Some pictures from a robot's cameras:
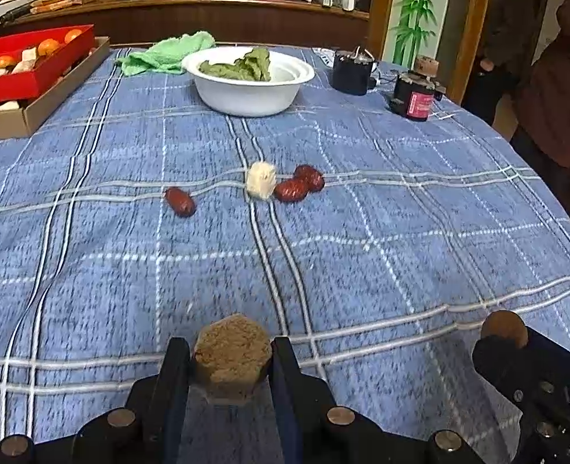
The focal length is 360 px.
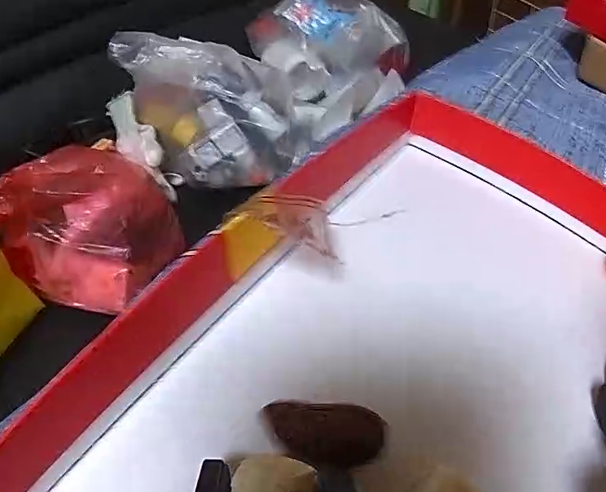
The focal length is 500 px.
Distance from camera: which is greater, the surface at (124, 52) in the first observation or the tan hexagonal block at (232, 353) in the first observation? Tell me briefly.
The more distant is the surface at (124, 52) in the first observation.
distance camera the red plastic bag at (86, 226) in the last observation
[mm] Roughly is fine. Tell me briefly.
The camera is 530 millimeters from the red plastic bag at (86, 226) in the last observation.
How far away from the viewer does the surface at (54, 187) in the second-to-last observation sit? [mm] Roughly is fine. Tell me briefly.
It's about 257 millimeters away.
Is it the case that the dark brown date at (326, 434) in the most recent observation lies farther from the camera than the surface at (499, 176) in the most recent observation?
no
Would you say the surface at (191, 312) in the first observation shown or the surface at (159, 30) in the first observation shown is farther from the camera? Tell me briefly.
The surface at (159, 30) in the first observation shown.
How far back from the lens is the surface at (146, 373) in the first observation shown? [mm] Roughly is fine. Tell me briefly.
Roughly 162 millimeters from the viewpoint.
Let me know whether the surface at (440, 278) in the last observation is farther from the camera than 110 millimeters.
yes
